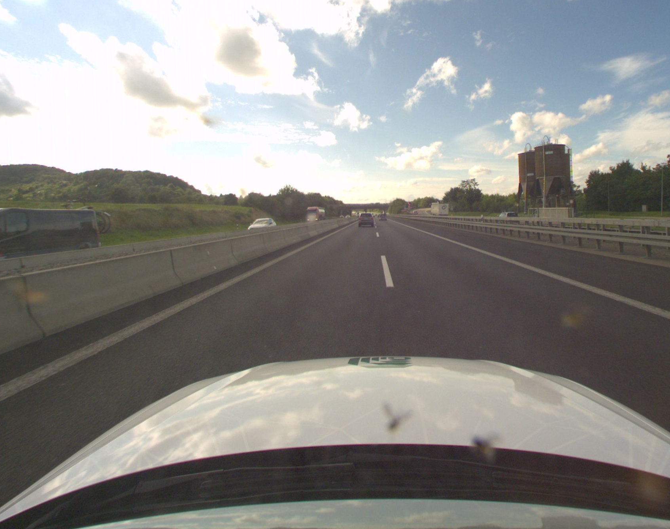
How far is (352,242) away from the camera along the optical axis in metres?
20.7

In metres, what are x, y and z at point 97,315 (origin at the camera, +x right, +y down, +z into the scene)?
(-3.53, 0.71, 6.35)

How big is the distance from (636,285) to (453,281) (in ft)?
11.7

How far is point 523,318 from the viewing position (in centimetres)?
533

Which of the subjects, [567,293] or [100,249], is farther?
[100,249]

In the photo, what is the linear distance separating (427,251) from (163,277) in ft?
32.1

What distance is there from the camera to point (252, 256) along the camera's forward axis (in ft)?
45.2

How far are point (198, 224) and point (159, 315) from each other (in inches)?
1988

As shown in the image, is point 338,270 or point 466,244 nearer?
point 338,270

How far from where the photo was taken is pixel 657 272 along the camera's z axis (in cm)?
853

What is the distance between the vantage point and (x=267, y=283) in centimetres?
900

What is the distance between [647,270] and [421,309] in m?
6.98

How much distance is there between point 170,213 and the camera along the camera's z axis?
50.9 metres

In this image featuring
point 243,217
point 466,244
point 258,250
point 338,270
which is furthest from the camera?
point 243,217

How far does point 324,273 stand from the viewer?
33.1ft

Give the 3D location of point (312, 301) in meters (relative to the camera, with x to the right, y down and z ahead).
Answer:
(-0.37, 0.61, 6.98)

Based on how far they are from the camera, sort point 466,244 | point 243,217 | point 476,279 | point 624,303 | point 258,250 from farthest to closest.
point 243,217 > point 466,244 > point 258,250 > point 476,279 > point 624,303

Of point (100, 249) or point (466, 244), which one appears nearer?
point (100, 249)

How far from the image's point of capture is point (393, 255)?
13.9m

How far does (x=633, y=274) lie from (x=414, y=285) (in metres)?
5.24

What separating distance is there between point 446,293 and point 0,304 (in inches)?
250

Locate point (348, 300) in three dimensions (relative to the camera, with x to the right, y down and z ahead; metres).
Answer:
(0.26, 0.60, 6.94)

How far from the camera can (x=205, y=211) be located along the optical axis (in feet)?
207
